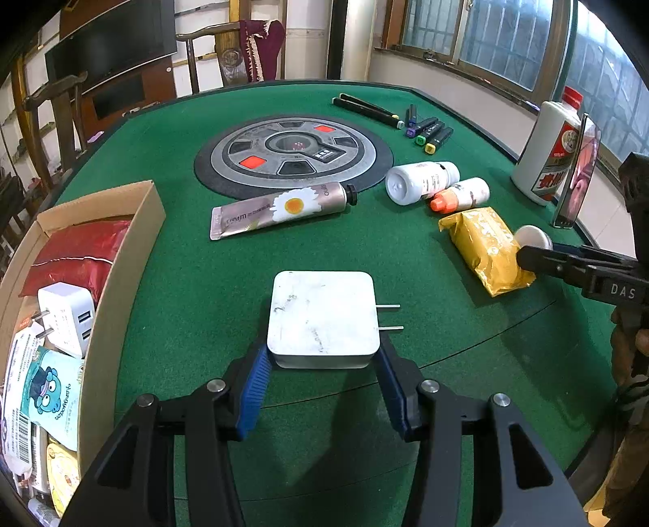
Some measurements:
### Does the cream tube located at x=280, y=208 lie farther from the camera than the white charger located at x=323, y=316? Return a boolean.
True

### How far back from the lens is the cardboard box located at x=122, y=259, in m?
0.115

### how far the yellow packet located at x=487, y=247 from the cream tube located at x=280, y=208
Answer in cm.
15.3

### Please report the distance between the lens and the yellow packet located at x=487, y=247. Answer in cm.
15.1

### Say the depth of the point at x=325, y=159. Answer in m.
0.241

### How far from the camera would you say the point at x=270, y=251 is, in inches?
6.6

